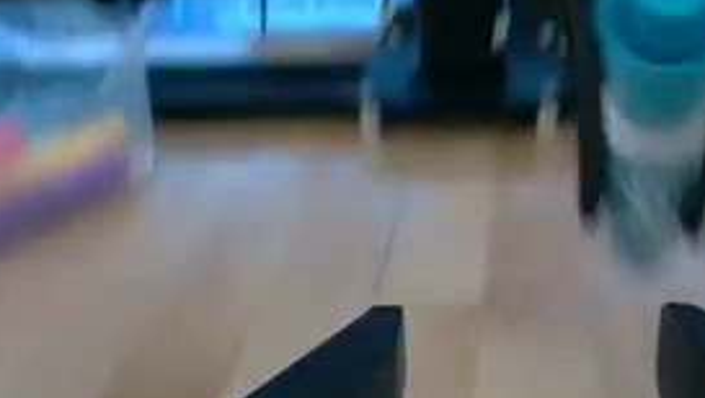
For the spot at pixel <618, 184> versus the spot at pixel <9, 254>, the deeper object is the spot at pixel <9, 254>.
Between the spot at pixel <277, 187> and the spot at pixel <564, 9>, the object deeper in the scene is the spot at pixel <277, 187>.
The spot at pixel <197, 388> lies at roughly thirty-three centimetres from the camera.
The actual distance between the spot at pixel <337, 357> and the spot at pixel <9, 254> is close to thirty-nine centimetres.
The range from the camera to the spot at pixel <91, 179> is forty-seven centimetres.
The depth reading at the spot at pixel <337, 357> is nine centimetres.
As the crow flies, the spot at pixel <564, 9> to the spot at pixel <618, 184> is four centimetres.
